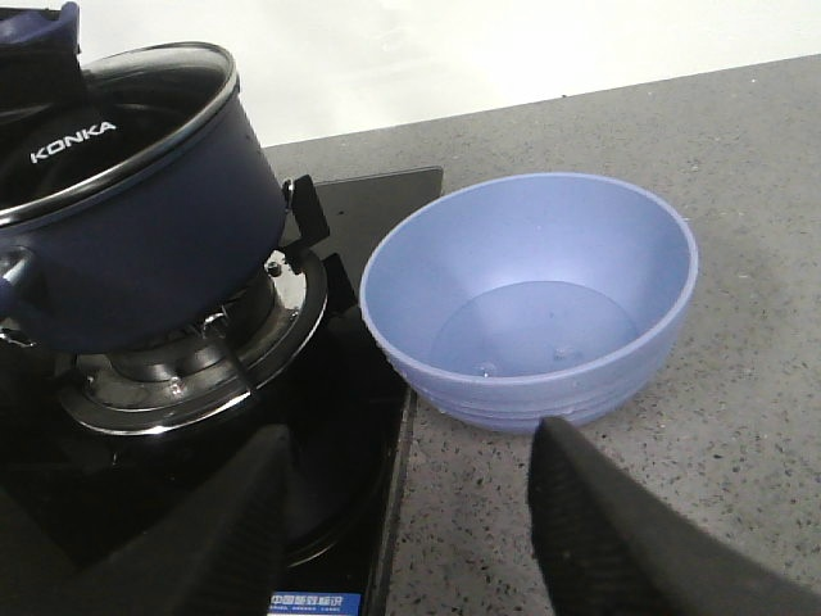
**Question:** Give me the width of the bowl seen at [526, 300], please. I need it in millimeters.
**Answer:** 137

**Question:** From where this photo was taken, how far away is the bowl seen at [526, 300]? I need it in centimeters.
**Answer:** 35.1

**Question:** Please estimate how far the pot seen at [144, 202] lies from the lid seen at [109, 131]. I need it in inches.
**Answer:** 1.6

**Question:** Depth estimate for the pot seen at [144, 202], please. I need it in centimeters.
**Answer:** 28.2

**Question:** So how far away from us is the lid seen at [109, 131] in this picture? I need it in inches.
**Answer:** 11.4

